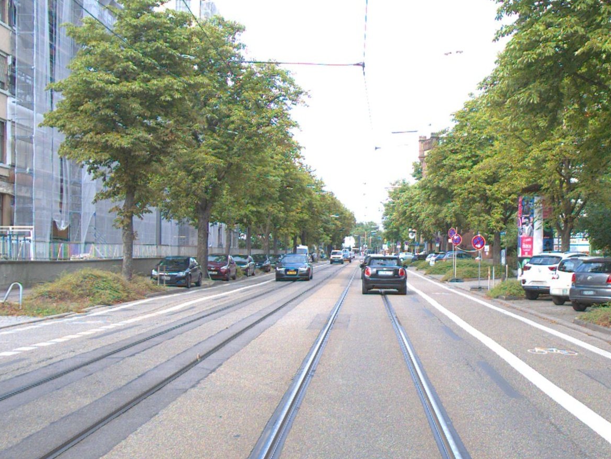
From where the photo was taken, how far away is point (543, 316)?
21678 mm

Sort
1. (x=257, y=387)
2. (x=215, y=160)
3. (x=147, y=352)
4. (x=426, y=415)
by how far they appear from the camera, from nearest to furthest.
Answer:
(x=426, y=415)
(x=257, y=387)
(x=147, y=352)
(x=215, y=160)

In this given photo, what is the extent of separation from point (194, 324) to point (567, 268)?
13.0 m

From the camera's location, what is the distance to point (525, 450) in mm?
6487

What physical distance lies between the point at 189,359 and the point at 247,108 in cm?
3332

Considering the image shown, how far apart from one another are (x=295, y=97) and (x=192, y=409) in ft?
121

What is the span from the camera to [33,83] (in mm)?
53684

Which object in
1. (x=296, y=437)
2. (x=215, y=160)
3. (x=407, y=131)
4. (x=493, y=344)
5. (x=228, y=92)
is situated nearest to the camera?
(x=296, y=437)

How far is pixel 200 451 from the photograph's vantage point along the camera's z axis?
6551 mm

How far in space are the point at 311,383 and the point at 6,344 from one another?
693 cm

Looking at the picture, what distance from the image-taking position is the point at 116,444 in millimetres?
6844

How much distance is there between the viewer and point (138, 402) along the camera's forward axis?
8.94m

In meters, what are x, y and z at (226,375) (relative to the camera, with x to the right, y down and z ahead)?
(-0.98, 1.73, 10.69)

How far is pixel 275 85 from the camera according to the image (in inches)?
1721

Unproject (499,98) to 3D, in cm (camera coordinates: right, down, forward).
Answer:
(527, -339, 2277)

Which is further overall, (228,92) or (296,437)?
(228,92)

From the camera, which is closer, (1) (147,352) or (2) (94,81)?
(1) (147,352)

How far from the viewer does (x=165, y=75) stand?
32.0 m

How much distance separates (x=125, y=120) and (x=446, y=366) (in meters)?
22.2

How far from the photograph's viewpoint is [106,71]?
103 ft

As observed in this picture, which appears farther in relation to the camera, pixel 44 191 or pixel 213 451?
pixel 44 191

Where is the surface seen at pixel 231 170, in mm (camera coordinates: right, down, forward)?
(-3819, -2901, 44888)

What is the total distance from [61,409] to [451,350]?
6800mm
